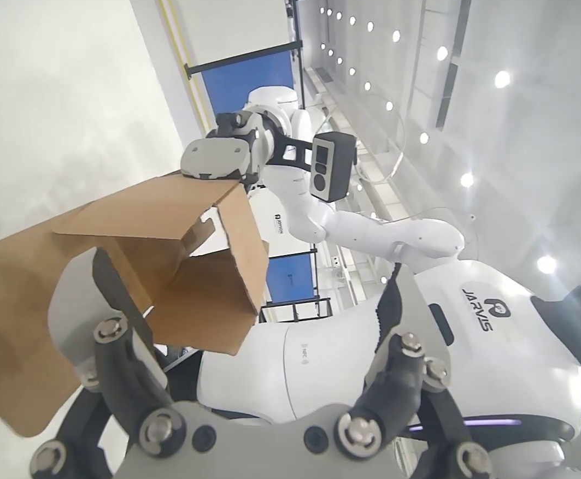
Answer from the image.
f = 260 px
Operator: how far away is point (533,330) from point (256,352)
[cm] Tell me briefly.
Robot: The distance of point (256,352) from point (533,330) is about 43.2 cm.
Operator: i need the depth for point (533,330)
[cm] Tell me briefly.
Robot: The z-distance from the camera to point (533,330) is 36.4 cm.
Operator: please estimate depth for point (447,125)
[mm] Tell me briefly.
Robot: From where the picture was taken, point (447,125) is about 5330 mm away.
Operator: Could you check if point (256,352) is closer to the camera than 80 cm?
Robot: Yes.
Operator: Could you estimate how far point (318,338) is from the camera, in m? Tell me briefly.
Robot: The camera sees point (318,338) at a depth of 0.485 m.
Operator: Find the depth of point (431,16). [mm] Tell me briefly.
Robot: From where the picture was taken, point (431,16) is about 4797 mm away.
